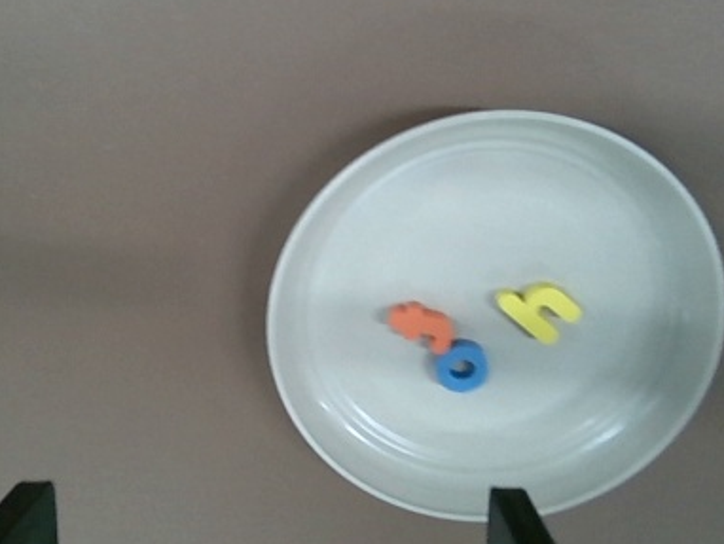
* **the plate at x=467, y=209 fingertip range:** 187 millimetres
